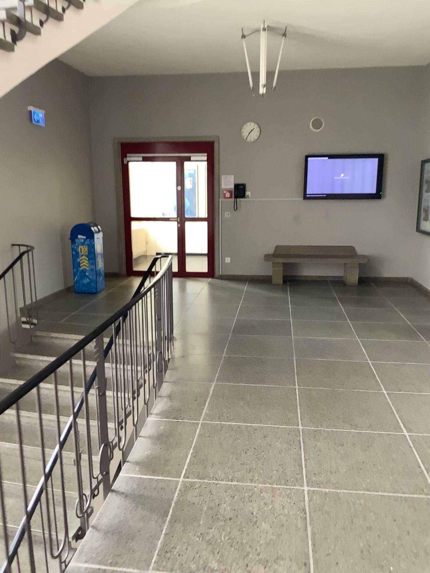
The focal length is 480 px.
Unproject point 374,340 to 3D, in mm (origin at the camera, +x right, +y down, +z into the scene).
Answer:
(1666, 626, 4984)

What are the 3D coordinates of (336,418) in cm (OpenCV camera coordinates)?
(85, 97, 334)

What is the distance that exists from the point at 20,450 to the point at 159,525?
3.09ft

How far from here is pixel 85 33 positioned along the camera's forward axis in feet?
11.6

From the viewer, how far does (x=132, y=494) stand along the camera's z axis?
8.32 ft

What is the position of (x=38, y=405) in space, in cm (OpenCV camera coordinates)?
(-91, 64, 246)

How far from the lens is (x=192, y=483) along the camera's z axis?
8.63ft

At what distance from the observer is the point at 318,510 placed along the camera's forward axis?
7.89 feet

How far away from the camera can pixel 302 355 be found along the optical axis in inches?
179

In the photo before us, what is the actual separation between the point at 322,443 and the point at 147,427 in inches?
45.4

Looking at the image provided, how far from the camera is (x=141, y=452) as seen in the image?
2.95m

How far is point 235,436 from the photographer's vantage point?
3113mm

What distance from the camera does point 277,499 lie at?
8.18 feet

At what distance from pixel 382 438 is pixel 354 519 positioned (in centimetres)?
85

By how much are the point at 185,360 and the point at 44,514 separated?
7.41 ft

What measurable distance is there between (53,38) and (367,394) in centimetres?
346

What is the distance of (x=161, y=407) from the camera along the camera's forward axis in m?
3.52
